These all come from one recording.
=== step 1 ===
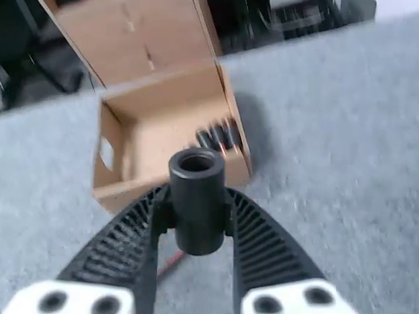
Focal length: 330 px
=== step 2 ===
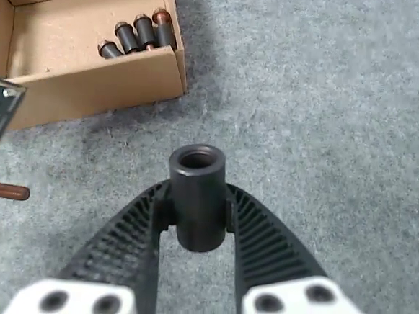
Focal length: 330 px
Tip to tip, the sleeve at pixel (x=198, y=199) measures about 4 centimetres.
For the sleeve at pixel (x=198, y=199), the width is 2 centimetres.
